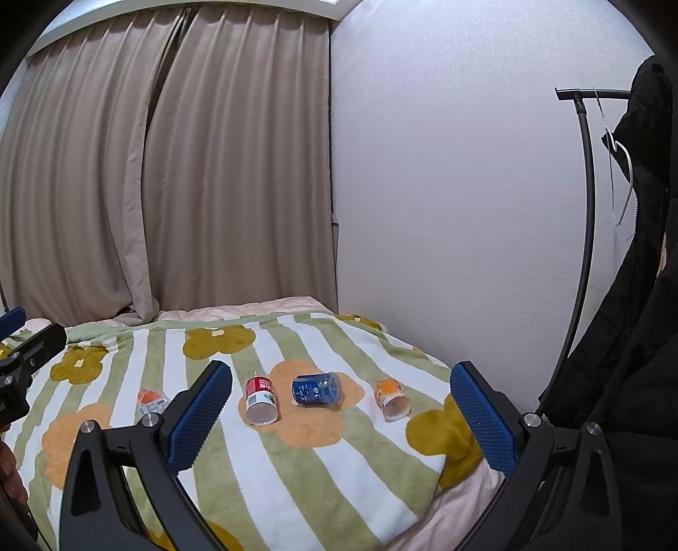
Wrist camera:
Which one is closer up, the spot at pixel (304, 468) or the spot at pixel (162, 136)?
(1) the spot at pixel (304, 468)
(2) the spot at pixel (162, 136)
1
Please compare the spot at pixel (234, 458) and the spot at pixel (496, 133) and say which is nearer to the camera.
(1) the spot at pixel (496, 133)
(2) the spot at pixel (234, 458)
2
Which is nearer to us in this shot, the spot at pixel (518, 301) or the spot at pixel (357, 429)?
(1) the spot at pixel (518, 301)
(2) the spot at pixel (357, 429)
2
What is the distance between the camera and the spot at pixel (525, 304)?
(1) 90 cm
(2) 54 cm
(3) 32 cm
2
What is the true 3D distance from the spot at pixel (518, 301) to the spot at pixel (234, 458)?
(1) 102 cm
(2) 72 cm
2
